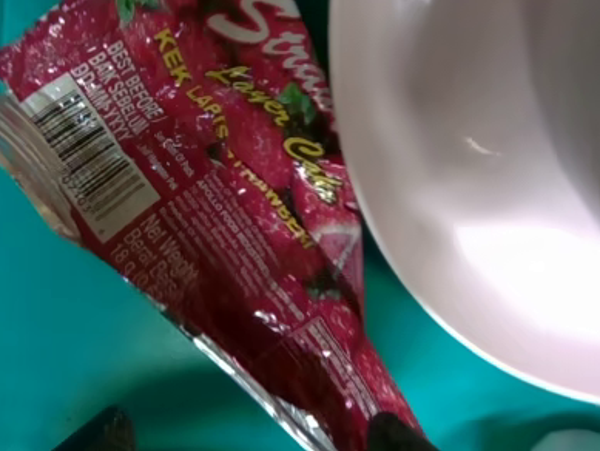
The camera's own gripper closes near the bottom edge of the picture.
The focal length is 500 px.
Question: Before approaching the red wrapper located at [159, 130], how far must I move horizontally and vertically to be lined up (cm)? Return JSON. Positive means right and down.
Answer: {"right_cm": -1.9, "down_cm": -4.9}

Question: For a straight-on approach to the large white plate located at [471, 53], what lateral and vertical repositioning does the gripper need first (cm)? Return JSON. Positive means right and down.
Answer: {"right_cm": 4.8, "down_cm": -6.4}

Question: Along the viewing direction, how far away is the large white plate located at [471, 53] (cm)? Return JSON.
Answer: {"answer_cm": 10.7}

Question: Along the tool's pointing axis, how far past the tip is the red wrapper located at [159, 130] (cm)? Return JSON.
Answer: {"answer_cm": 3.6}

